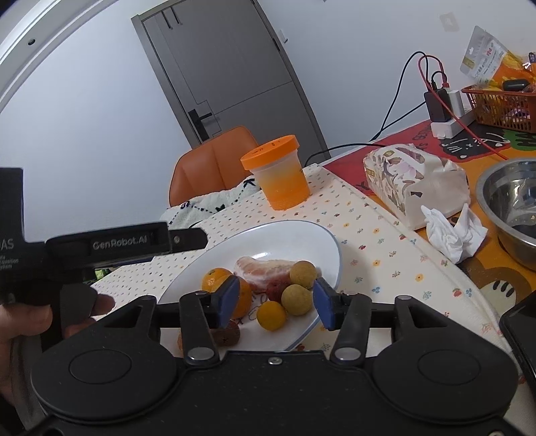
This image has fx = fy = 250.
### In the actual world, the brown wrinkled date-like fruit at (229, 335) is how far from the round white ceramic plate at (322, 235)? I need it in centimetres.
12.7 cm

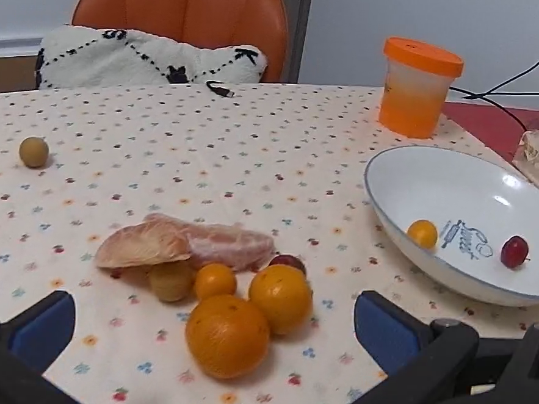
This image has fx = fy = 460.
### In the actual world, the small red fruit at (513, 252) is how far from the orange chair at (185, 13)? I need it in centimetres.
87.7 cm

